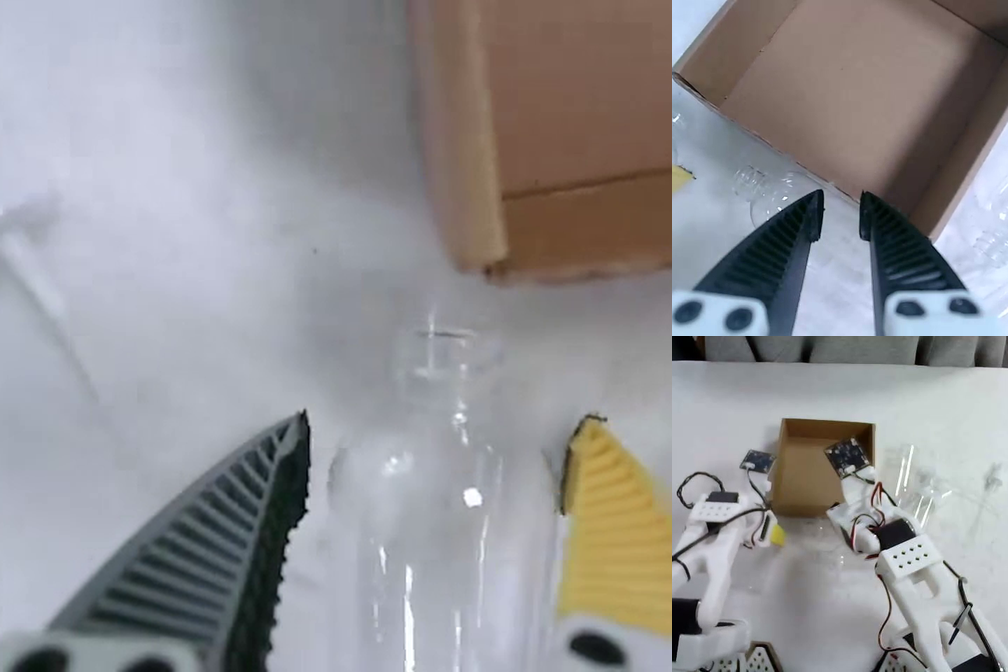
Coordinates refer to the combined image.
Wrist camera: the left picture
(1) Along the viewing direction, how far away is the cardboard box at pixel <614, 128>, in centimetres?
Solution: 11.3 centimetres
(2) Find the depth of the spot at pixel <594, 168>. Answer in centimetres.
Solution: 11.5 centimetres
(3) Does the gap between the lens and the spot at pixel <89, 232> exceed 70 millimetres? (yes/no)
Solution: Yes
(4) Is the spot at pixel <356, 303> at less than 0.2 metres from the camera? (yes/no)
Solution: Yes
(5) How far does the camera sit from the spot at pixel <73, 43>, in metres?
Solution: 0.118 metres
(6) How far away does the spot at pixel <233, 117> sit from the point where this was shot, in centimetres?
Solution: 11.9 centimetres
